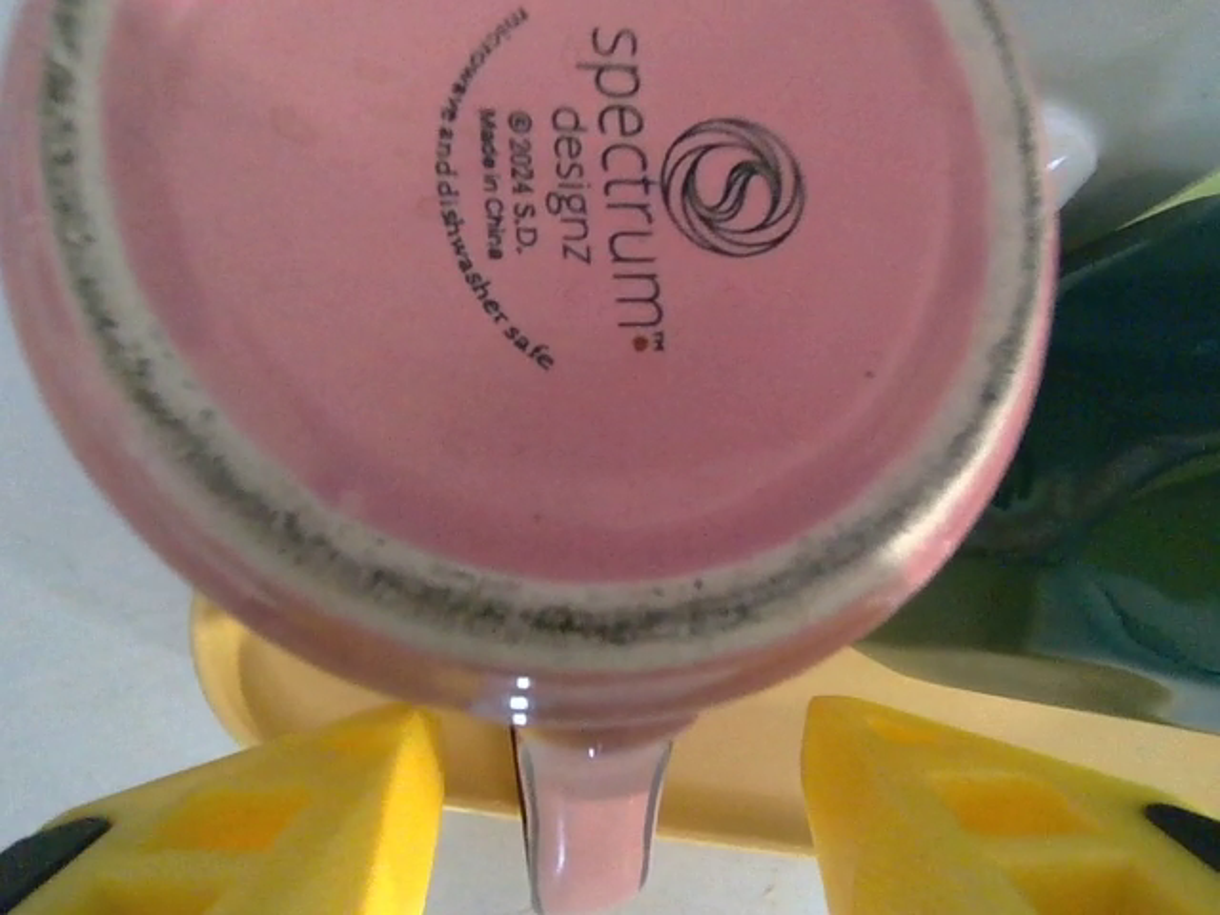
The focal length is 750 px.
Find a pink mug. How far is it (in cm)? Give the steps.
Position in the image: (561, 361)
Endpoints: (79, 456), (1009, 456)
Span in pixels = 1009 - 79 = 930 px
Actual span ~ 6.8 cm
Depth = focal length * actual span / span in pixels = 750 * 6.8 / 930 = 5.5 cm
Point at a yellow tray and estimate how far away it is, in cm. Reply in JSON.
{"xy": [734, 771], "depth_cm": 16.6}
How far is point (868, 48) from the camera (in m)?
0.06
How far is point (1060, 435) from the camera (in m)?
0.10
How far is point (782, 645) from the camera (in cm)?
5.3
